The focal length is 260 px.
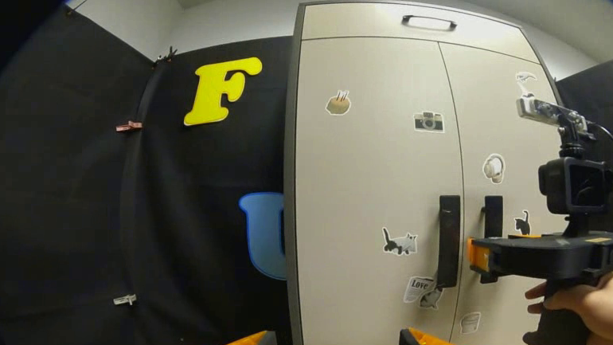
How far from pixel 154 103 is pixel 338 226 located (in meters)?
0.993

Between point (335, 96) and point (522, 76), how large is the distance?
40.4 centimetres

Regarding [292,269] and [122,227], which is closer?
[292,269]

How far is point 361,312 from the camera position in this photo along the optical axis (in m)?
0.335

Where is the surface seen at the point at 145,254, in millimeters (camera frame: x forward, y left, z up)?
(785, 628, -314)

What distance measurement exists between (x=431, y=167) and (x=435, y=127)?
0.078m

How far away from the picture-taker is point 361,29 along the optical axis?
1.384 feet

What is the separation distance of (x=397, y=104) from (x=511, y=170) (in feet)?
0.756

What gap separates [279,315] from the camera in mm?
743

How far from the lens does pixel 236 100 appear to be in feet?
2.922

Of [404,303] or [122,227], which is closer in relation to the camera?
[404,303]

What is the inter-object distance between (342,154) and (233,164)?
553 millimetres

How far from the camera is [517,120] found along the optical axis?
339 millimetres

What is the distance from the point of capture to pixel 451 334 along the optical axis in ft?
0.972

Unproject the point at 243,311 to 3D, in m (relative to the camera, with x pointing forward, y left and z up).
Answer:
(0.759, 0.242, -0.541)

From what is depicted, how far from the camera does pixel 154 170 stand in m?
0.852

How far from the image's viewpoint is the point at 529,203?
30.8 centimetres

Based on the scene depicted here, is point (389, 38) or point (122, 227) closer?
point (389, 38)

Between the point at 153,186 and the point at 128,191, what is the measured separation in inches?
4.41

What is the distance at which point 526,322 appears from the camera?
260mm

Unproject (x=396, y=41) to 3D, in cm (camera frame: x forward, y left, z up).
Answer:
(40.6, -15.6, 29.4)
